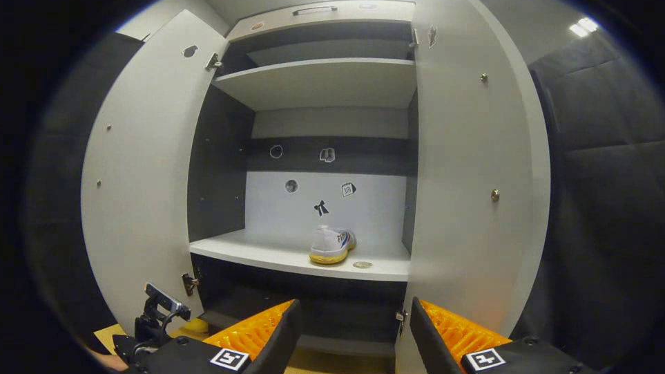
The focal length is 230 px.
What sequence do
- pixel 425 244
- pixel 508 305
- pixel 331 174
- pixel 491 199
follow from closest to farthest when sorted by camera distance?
pixel 508 305, pixel 491 199, pixel 425 244, pixel 331 174

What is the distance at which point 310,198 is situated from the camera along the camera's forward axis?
0.645 meters

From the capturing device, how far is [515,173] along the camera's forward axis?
0.094m

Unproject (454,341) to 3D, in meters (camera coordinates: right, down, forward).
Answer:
(0.056, 0.082, 0.068)

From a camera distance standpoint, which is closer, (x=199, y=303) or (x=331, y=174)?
(x=199, y=303)

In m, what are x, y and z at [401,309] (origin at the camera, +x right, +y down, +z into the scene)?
(0.120, 0.247, 0.327)

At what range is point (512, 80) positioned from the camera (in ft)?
0.280

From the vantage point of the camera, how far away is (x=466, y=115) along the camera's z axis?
0.161 m

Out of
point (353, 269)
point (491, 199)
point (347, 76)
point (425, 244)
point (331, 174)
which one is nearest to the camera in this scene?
point (491, 199)

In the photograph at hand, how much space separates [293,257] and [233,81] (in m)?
0.494

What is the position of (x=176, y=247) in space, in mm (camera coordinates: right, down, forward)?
(-335, 127, 367)

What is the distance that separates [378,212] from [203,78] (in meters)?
0.618

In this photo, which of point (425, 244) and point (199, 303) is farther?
point (199, 303)

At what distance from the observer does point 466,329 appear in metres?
0.075

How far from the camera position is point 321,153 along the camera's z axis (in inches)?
25.37

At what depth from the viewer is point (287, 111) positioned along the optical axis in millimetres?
670

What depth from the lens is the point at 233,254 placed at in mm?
401

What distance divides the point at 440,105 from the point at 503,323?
261 mm

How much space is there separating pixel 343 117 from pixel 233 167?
0.362 m

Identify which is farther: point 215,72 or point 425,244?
point 215,72

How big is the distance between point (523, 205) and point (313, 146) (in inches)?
23.81

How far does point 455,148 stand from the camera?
18.8cm

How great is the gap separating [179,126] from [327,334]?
0.582 metres
